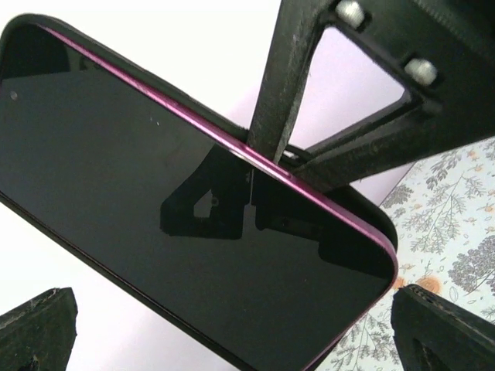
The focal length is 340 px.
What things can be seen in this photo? There is a dark phone-like device with a pink edge, black gripper parts, a plain white area and a floral-patterned surface.
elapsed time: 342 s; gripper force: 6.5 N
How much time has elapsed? The elapsed time is 342 s.
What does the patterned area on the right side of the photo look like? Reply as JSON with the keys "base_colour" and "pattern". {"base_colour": "white", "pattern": "floral"}
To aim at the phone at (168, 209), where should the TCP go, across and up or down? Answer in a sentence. Depth aside, aligning with the phone at (168, 209) needs a move of 0.9 in left and 0.7 in up.
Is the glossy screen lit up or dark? Dark
